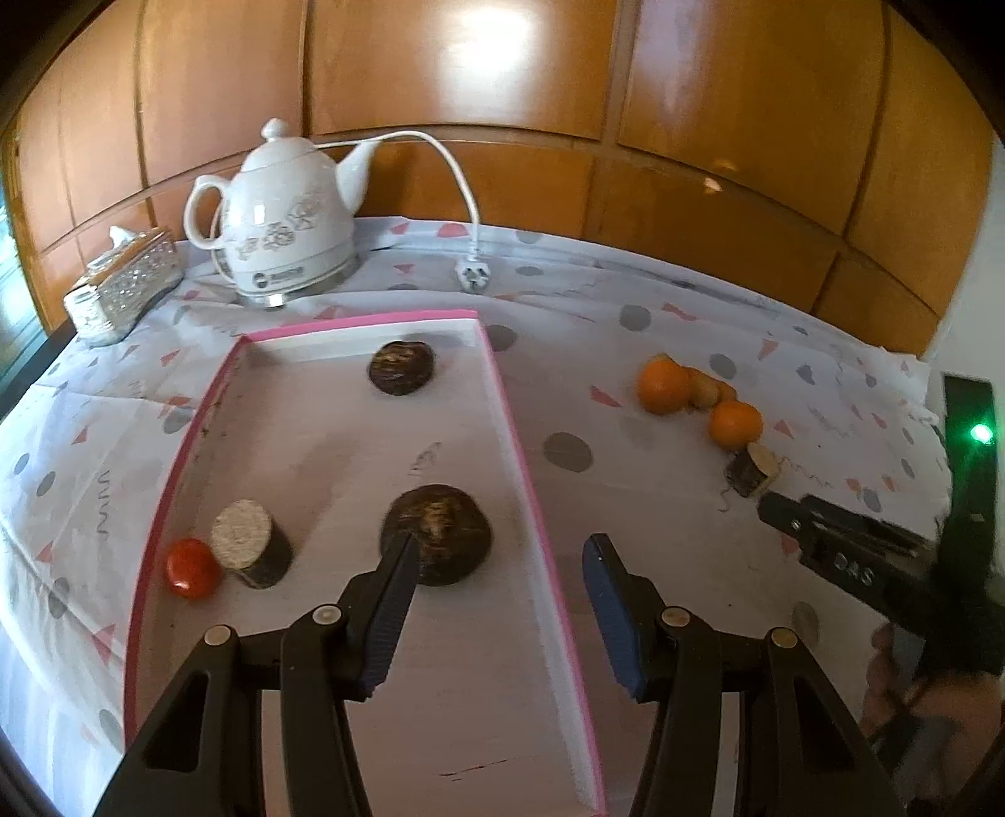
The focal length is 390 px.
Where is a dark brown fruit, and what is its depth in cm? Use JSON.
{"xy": [451, 528], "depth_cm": 15.3}
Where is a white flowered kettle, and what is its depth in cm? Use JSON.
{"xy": [284, 242], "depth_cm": 29.0}
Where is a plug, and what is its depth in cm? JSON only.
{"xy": [472, 273], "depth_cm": 35.5}
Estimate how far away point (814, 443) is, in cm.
26.8
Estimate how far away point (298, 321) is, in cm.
29.9
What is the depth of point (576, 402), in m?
0.256
